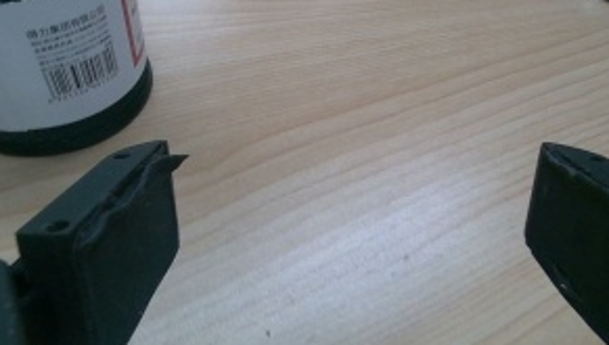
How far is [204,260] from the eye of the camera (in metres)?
0.168

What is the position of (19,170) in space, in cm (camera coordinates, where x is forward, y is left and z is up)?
(18.0, 11.0, 0.1)

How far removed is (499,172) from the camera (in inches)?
8.29

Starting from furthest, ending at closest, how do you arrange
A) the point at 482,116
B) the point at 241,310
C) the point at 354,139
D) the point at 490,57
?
the point at 490,57, the point at 482,116, the point at 354,139, the point at 241,310

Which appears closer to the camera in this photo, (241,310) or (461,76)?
(241,310)

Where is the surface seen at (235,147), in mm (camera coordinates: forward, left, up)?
(200, 30, 11)

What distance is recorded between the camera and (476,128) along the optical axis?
22.6cm

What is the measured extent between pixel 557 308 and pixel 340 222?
0.302 ft

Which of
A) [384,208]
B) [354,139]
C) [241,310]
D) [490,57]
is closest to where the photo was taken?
[241,310]

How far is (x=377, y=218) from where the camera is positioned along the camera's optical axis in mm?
188

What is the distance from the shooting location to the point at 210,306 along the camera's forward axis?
0.159 m

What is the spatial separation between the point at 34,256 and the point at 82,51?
11.2 cm

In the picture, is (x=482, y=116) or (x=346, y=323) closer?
(x=346, y=323)

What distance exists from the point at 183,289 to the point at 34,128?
82mm

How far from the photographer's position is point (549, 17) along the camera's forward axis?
0.974ft

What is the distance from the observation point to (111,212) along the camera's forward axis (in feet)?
0.248

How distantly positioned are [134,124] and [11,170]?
0.161ft

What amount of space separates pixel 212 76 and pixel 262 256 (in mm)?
98

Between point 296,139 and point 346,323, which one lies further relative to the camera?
point 296,139

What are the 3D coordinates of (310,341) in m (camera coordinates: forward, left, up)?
(0.156, -0.002, -0.058)

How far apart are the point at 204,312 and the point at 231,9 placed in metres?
0.171

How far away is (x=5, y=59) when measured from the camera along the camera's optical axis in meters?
0.147

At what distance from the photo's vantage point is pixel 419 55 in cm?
25.4
